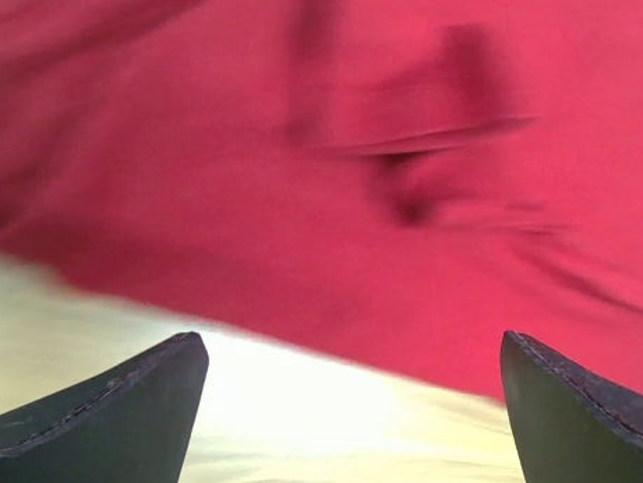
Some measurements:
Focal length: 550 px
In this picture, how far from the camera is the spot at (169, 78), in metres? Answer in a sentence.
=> The distance from the camera to the spot at (169, 78) is 0.208 m.
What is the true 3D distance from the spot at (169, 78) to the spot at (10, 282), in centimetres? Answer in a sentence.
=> A straight line from the spot at (169, 78) to the spot at (10, 282) would be 9.0 cm long.
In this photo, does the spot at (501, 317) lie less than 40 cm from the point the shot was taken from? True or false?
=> true
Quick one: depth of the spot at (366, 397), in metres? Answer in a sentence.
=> From where the picture was taken, the spot at (366, 397) is about 0.270 m away.
